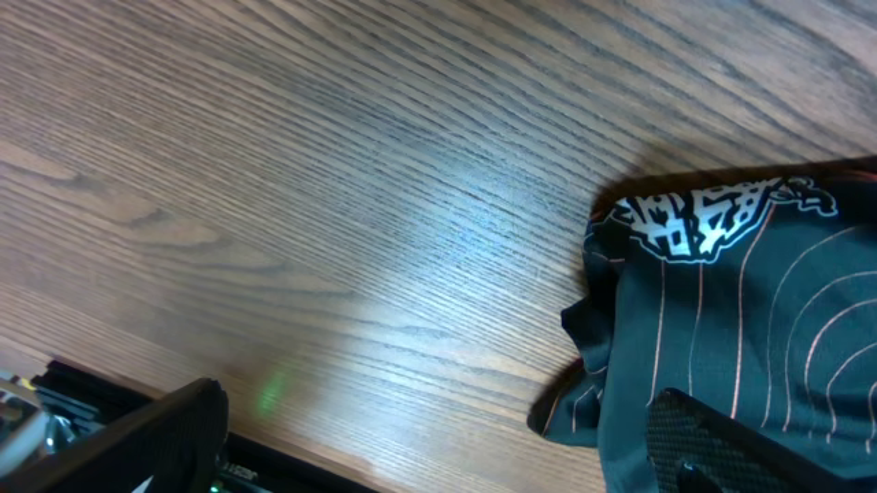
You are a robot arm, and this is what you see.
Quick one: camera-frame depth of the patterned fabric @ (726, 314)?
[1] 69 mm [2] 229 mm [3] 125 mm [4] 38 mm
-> 3
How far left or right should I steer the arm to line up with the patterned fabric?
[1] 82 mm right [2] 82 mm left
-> 1
